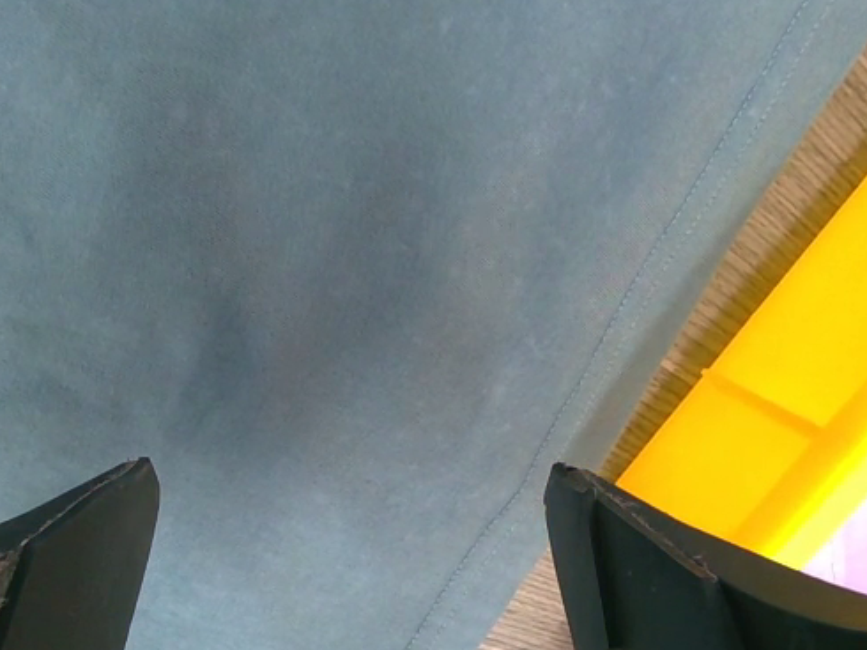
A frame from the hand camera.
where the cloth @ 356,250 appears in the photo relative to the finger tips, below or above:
above
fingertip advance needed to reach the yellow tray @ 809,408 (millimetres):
19
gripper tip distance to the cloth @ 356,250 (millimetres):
52
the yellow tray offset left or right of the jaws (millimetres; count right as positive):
106
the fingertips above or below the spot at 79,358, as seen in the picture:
below
